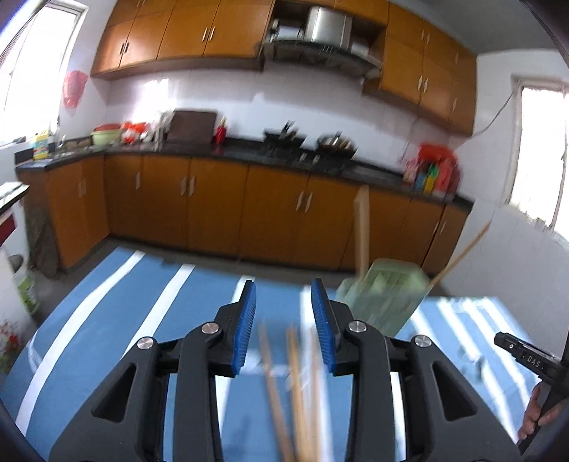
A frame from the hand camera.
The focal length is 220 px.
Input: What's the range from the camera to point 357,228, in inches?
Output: 59.0
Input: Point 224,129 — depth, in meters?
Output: 1.630
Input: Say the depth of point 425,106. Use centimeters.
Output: 130.6
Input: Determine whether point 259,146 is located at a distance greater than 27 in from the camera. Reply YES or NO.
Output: YES
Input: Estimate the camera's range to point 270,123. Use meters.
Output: 1.688
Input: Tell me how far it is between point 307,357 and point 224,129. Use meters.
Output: 1.762
